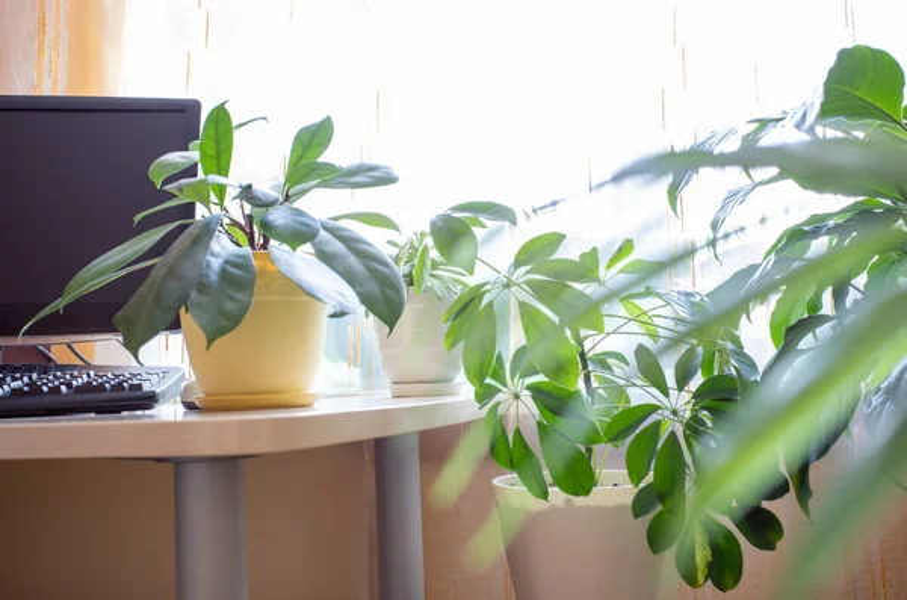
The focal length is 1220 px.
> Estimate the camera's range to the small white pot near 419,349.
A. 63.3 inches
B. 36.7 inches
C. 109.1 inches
A
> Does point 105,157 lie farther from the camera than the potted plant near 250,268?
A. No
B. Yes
B
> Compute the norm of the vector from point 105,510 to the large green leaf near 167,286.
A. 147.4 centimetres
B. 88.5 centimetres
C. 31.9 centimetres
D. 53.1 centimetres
B
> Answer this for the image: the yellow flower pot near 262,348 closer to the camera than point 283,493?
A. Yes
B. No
A
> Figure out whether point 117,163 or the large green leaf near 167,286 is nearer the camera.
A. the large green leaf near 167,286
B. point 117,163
A
